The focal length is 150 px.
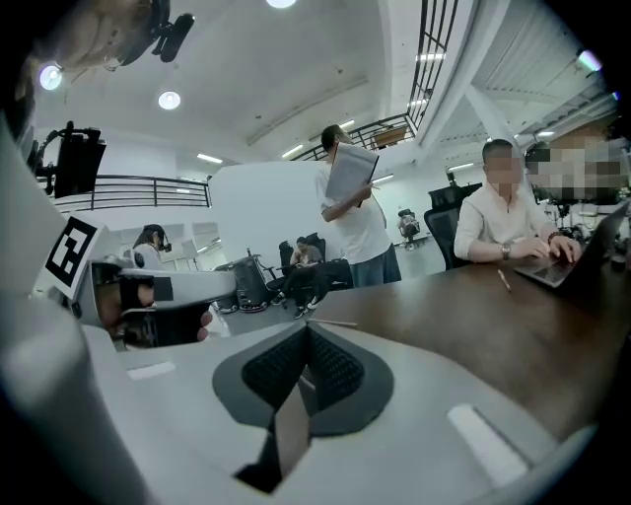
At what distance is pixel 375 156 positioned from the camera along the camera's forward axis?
2.284 ft

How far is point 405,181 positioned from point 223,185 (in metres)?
5.202

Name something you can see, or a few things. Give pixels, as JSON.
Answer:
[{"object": "thin stick", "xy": [333, 323]}]

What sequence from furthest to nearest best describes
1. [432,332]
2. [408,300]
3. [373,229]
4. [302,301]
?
[302,301]
[373,229]
[408,300]
[432,332]

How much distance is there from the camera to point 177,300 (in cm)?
8.6

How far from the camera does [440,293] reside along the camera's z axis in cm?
41.9

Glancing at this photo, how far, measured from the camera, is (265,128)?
15.922ft

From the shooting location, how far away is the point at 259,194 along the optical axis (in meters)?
2.953

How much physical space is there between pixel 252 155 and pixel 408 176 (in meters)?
6.152

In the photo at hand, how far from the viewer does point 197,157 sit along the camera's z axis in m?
3.901

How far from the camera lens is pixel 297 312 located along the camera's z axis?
2.078 metres

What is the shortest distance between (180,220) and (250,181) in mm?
2022

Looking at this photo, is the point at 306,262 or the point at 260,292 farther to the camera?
the point at 260,292

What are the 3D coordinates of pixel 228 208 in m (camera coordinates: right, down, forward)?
(-2.018, -0.965, 3.219)

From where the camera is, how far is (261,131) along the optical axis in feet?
16.242

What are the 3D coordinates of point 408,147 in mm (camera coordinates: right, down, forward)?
(2537, -2691, 3094)

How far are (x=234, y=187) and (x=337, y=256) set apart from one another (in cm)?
285.3

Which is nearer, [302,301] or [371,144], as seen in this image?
[302,301]
